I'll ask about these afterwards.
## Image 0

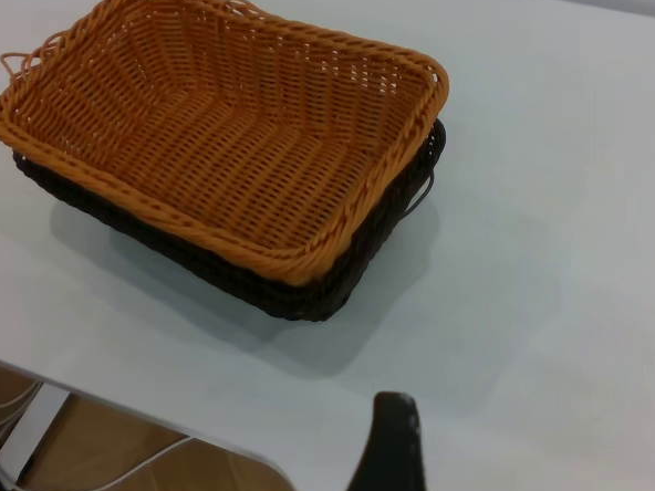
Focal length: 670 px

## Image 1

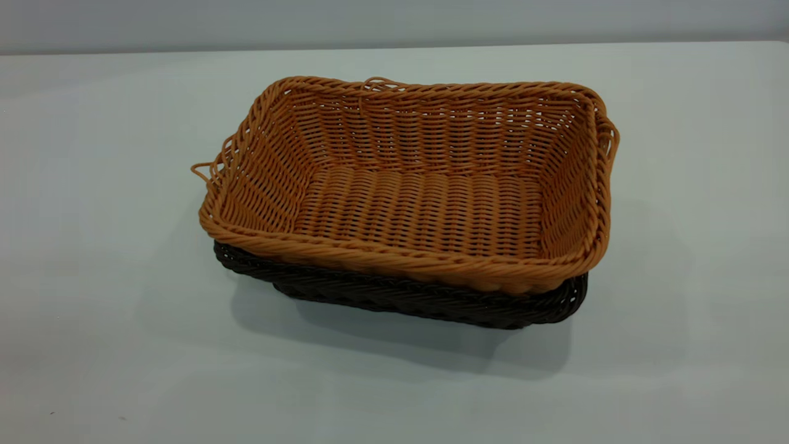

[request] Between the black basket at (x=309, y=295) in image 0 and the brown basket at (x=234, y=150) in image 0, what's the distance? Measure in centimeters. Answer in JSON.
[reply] {"answer_cm": 18}
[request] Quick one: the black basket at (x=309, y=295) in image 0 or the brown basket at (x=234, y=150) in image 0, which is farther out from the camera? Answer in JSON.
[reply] {"answer": "brown basket"}
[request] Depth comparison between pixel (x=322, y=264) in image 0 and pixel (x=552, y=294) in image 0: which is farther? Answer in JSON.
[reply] {"answer": "pixel (x=552, y=294) in image 0"}
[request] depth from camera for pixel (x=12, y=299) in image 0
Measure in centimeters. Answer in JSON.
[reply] {"answer_cm": 55}
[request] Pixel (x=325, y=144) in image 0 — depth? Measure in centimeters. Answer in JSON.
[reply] {"answer_cm": 55}
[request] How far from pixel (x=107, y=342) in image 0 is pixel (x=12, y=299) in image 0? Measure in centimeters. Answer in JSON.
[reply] {"answer_cm": 9}
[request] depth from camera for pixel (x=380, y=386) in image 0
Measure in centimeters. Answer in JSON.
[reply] {"answer_cm": 49}
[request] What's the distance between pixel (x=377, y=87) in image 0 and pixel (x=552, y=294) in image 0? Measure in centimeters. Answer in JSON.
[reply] {"answer_cm": 21}
